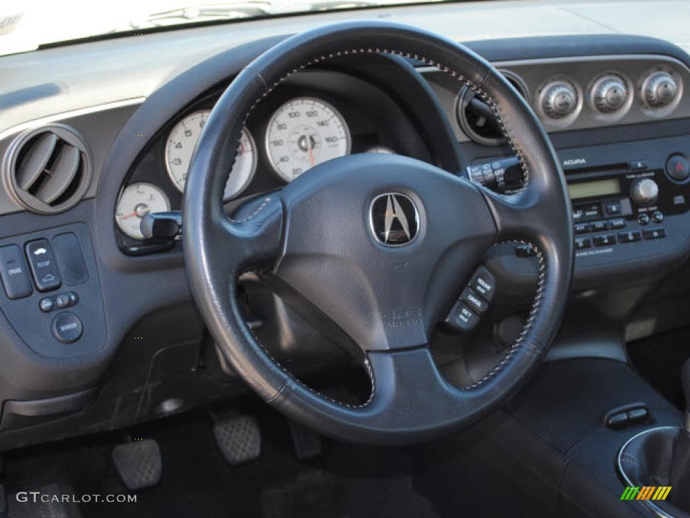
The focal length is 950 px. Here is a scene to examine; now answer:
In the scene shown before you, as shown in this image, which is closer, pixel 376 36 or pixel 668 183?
pixel 376 36

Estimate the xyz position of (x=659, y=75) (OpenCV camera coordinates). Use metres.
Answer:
(0.74, -0.43, 2.23)

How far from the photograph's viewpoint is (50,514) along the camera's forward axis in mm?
2428

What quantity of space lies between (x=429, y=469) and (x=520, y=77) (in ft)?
3.57

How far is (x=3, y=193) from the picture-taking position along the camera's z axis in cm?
164

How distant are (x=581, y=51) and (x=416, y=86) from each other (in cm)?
55

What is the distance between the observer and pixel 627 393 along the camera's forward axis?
88.8 inches

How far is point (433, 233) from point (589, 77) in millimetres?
839

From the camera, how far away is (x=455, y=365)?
234 cm

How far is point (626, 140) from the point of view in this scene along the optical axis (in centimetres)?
221

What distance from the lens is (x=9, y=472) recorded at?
2492 mm

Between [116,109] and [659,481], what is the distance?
4.40ft

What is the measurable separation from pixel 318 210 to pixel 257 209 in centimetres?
12

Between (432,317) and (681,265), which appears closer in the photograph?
(432,317)

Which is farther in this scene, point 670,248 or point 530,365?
point 670,248

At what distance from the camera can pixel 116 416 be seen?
2.06 meters

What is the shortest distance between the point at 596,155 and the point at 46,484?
5.29ft

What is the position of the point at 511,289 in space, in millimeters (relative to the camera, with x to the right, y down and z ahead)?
(366, 68, 2096)

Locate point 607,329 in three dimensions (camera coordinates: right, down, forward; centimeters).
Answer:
(68, 18, 245)

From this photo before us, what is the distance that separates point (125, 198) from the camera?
1.77m

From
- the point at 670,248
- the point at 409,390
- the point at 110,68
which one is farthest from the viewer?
the point at 670,248

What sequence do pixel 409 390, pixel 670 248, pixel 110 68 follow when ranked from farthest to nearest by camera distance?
pixel 670 248, pixel 110 68, pixel 409 390

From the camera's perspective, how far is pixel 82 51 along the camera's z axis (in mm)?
2004
